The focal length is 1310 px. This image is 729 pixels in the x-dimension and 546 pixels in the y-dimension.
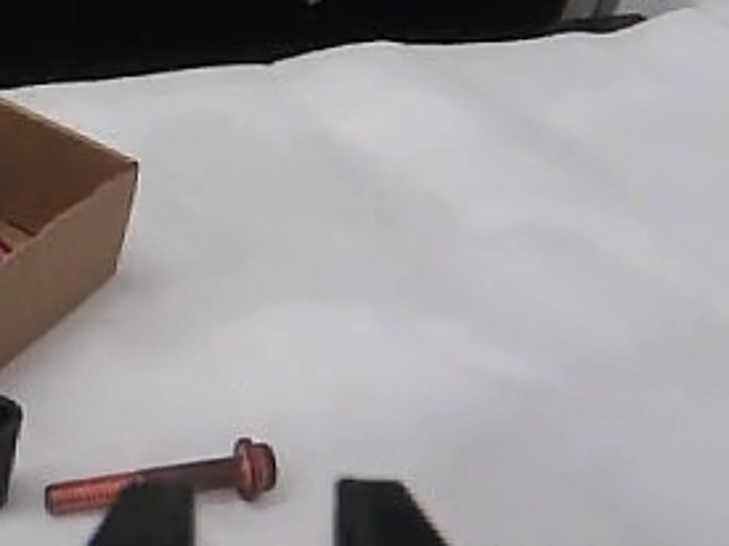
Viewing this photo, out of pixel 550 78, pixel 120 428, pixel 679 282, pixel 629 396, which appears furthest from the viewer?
pixel 550 78

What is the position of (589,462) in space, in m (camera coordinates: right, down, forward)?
(0.080, 0.068, 0.484)

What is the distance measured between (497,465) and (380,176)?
0.192 m

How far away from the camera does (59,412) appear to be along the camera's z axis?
1.392ft

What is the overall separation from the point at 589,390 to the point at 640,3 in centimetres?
51.2

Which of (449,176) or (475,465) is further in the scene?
(449,176)

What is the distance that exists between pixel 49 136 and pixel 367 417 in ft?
0.510

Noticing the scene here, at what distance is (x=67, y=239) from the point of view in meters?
0.439

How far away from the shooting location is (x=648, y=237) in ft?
2.106

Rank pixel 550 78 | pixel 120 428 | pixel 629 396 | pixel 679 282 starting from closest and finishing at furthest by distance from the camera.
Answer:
pixel 120 428, pixel 629 396, pixel 679 282, pixel 550 78

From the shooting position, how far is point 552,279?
1.909 ft

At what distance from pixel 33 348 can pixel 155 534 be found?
1.170ft

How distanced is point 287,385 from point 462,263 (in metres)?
0.133

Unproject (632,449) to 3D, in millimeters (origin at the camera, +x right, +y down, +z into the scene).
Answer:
(98, 65, 497)

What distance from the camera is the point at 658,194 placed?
68.3cm

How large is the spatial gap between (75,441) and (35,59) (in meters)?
0.296

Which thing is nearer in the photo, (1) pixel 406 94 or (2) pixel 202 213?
(2) pixel 202 213

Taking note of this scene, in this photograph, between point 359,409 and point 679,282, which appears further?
point 679,282

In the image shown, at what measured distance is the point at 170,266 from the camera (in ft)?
1.674

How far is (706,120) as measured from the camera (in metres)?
0.780

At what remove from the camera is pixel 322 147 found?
626 millimetres

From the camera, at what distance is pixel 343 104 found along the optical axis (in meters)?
0.670

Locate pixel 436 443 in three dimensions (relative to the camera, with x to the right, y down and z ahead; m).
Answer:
(0.025, 0.060, 0.468)
